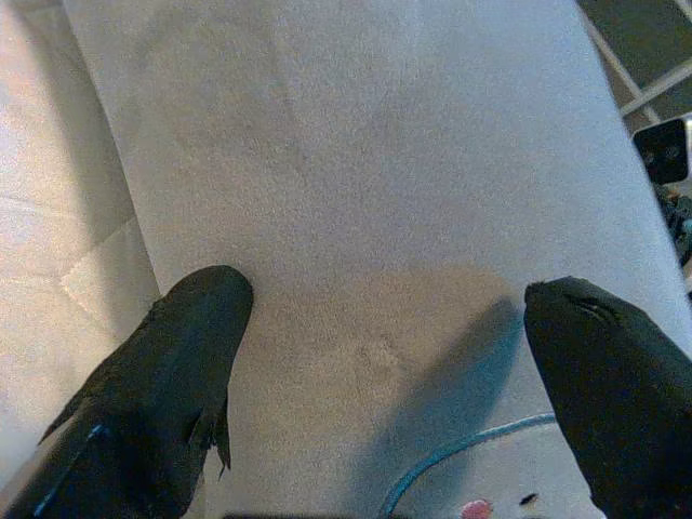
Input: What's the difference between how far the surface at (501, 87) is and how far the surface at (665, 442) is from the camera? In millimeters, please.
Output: 52 mm.
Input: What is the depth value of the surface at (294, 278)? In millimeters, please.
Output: 103 mm.
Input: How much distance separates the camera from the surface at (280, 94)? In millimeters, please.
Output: 104 mm.
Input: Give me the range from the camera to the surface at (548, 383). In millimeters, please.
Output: 89 mm.
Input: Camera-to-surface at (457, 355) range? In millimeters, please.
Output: 105 mm.
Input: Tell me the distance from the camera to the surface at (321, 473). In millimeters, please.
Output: 101 mm.
